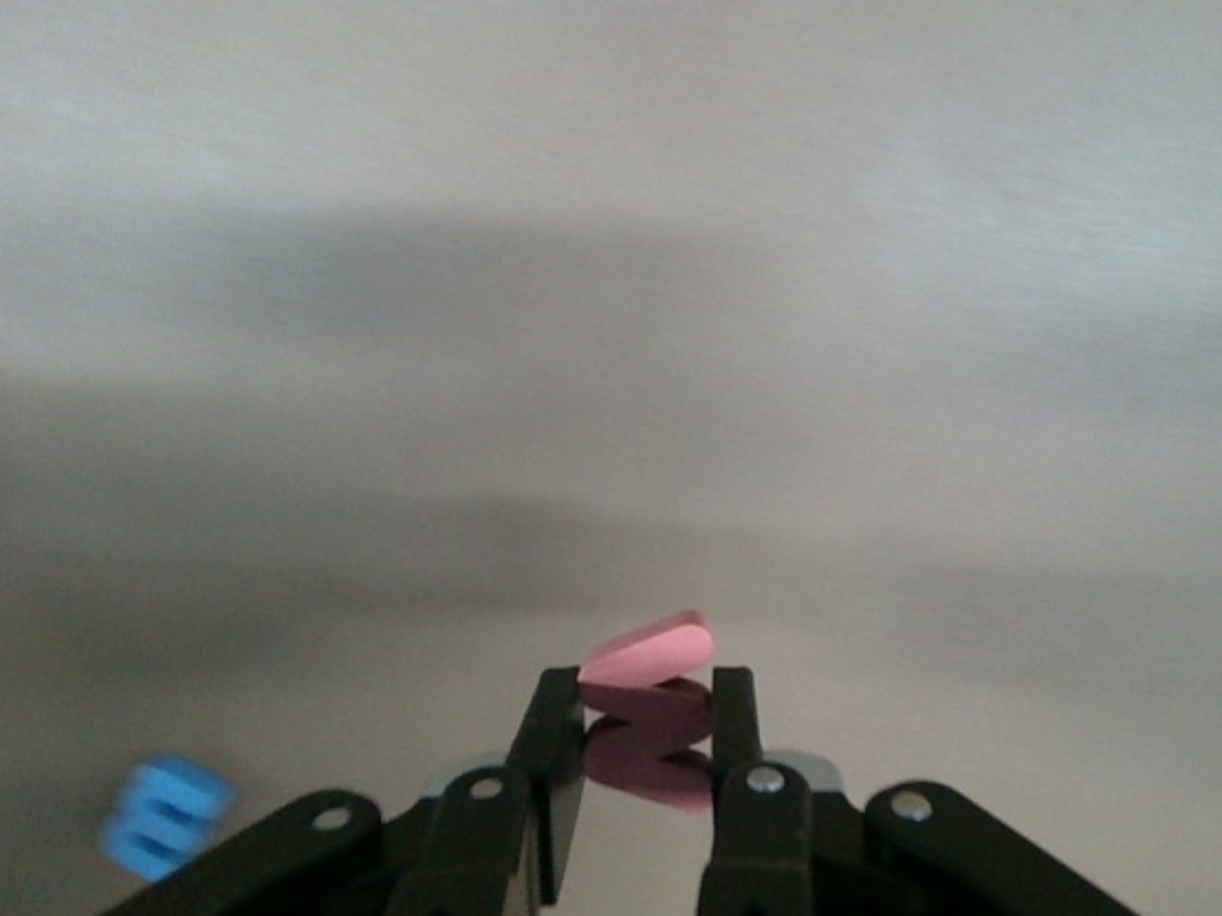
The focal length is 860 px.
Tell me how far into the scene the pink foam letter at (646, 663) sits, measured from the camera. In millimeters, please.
Approximately 148 millimeters.
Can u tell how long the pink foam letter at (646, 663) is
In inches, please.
1.0 inches end to end.
